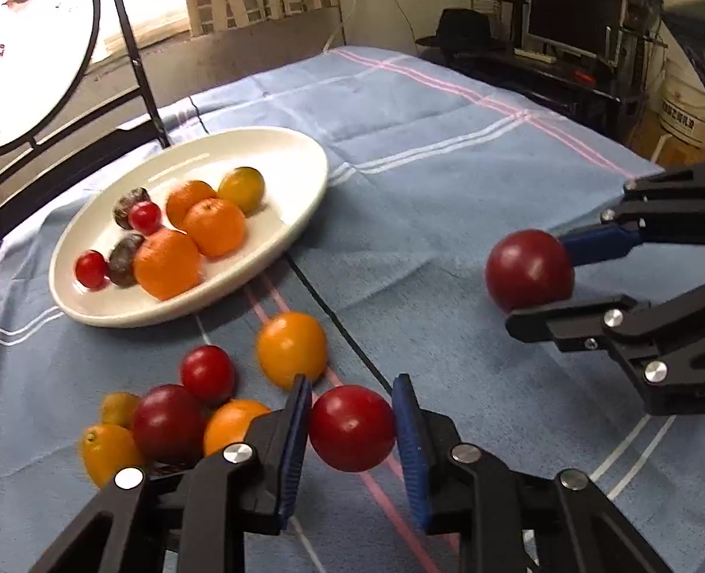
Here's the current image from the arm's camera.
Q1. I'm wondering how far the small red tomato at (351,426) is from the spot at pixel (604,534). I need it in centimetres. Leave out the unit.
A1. 7.8

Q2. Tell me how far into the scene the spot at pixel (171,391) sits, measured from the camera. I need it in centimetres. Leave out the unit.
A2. 15.0

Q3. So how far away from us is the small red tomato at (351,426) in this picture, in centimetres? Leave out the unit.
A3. 10.4

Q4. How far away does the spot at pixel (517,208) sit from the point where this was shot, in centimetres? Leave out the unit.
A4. 25.9

